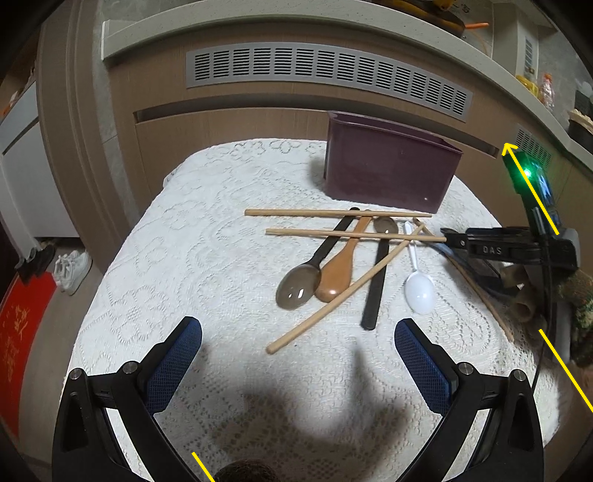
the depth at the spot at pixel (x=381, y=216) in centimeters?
27.0
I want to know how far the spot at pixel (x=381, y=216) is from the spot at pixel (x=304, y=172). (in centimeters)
14.9
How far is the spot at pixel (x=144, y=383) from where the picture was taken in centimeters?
5.6
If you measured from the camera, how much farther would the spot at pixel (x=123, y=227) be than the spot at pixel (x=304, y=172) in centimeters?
9.2
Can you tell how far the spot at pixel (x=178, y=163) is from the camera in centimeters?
43.5
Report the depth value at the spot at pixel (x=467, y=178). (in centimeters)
44.8
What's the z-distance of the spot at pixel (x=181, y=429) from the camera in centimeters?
9.8
